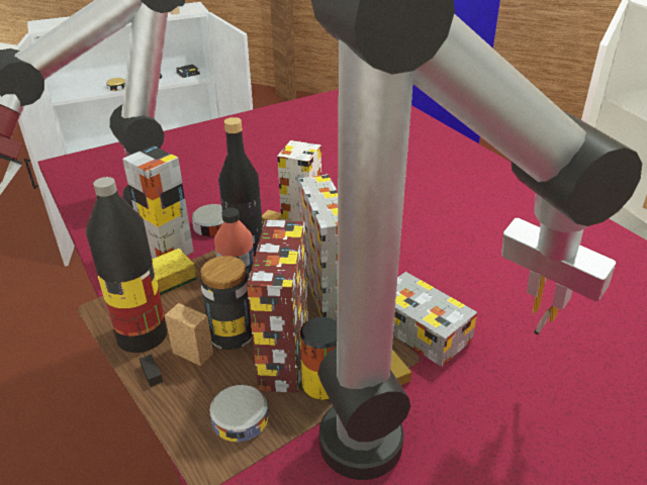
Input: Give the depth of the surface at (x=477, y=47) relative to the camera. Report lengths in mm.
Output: The depth is 569 millimeters.
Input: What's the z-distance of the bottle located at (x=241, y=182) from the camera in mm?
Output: Somewhere near 1153 millimeters.
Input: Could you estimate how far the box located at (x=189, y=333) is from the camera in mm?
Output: 1012 millimeters, roughly.
